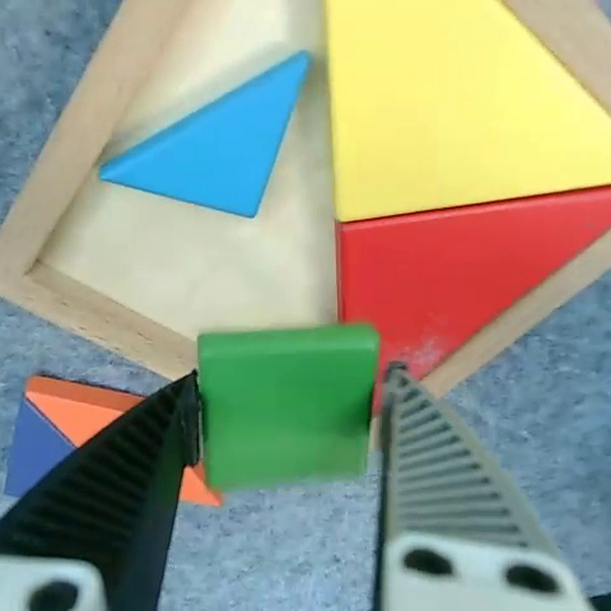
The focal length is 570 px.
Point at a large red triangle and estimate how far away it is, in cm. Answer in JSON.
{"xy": [430, 276], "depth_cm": 13.4}
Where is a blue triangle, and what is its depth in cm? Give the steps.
Position in the image: (213, 158)
Edges: (200, 108), (258, 208)
Size in pixels = √((258 − 200)² + (208 − 108)²) = 116 px
Real size ≈ 2.4 cm
Distance from the camera = focal length × real size ÷ size in pixels = 570 × 2.4 ÷ 116 = 11.8 cm
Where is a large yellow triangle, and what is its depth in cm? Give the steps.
Position in the image: (456, 111)
Edges: (331, 110), (591, 98)
Size in pixels = √((591 − 331)² + (110 − 98)²) = 260 px
Real size ≈ 5.0 cm
Distance from the camera = focal length × real size ÷ size in pixels = 570 × 5.0 ÷ 260 = 11.0 cm
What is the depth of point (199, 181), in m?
0.120
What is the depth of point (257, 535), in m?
0.213
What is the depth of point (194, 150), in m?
0.116
